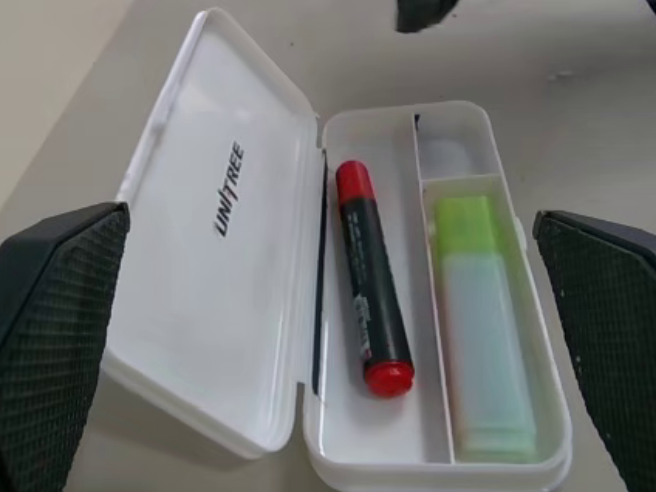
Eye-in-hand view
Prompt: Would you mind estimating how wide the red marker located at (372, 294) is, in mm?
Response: 17

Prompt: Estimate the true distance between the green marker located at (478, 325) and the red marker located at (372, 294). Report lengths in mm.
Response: 42

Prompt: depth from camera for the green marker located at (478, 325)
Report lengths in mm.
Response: 233

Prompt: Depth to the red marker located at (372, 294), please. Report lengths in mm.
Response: 237

